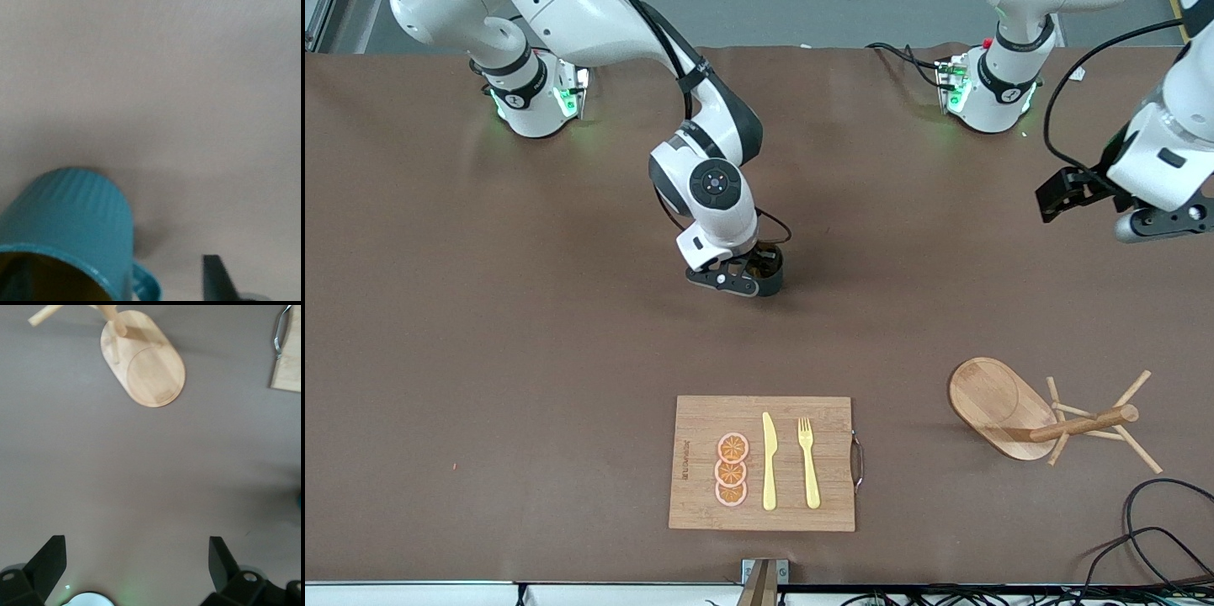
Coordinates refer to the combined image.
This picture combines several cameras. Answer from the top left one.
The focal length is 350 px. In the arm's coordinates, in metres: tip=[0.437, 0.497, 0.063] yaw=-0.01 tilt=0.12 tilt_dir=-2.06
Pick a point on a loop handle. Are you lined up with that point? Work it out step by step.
Loop handle: pixel (147, 300)
Where the gripper would land: (125, 224)
Error right in the picture ≈ 0.012 m
Error up in the picture ≈ -0.041 m
Picture right, in the arm's axes = (cos(yaw), sin(yaw)) = (cos(-0.01), sin(-0.01)) = (1.000, -0.010)
Picture up, in the arm's axes = (-sin(yaw), cos(yaw)) = (0.010, 1.000)
Move = error right · picture right + error up · picture up = 0.012 · (1.000, -0.010) + (-0.041) · (0.010, 1.000) = (0.012, -0.041) m
New position = tip + move = (0.437, 0.497) + (0.012, -0.041) = (0.449, 0.456) m
Distance to move = √(0.012² + (-0.041)²) = 0.043 m
Lined up (within 0.02 m)? 0.043 ≥ 0.02, so no
